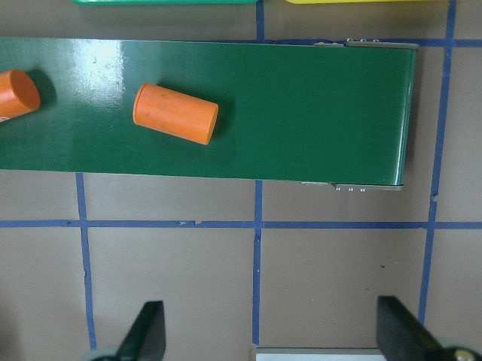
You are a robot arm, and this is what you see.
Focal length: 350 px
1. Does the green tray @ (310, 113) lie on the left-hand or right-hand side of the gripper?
right
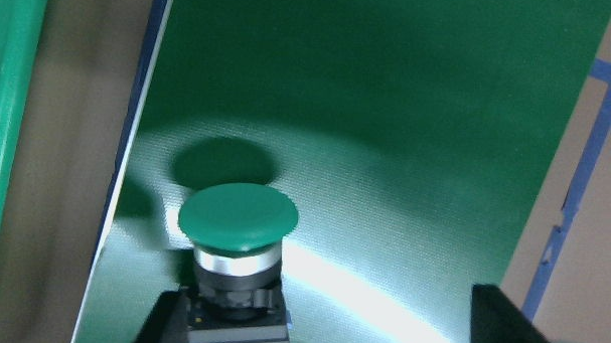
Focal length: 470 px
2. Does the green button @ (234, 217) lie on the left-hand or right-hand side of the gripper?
left
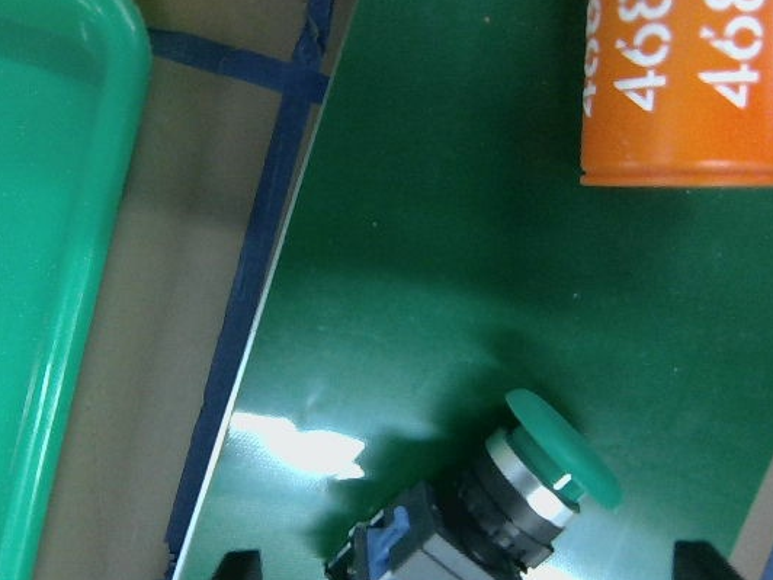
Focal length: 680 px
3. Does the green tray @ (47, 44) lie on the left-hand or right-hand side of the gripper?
left
